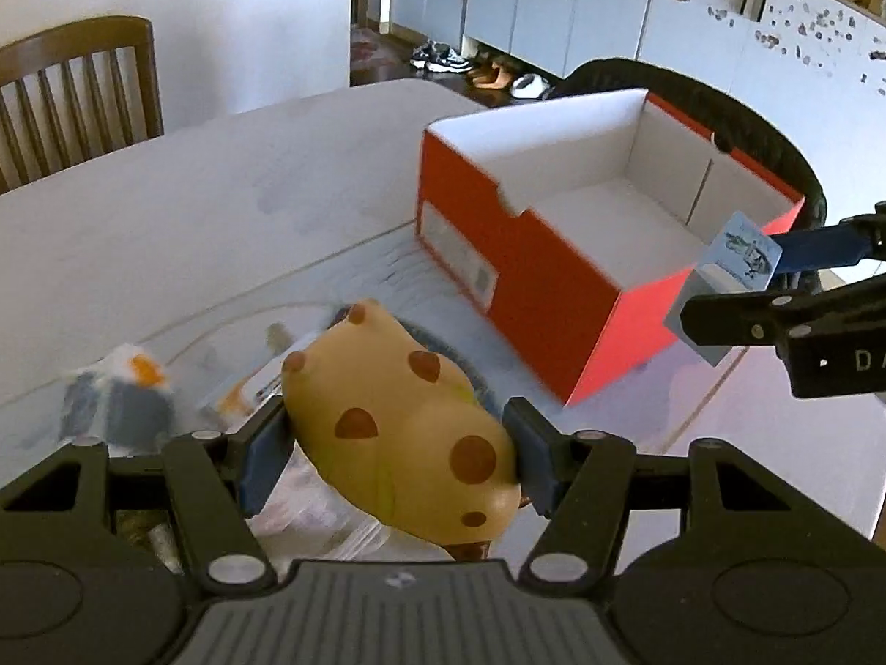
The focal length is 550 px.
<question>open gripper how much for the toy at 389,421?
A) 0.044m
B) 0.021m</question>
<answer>A) 0.044m</answer>
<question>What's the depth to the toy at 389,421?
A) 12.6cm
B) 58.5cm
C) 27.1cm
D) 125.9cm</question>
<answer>A) 12.6cm</answer>
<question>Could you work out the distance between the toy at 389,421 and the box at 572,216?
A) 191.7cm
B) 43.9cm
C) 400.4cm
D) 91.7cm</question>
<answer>B) 43.9cm</answer>
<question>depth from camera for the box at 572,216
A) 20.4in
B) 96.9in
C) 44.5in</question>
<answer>A) 20.4in</answer>
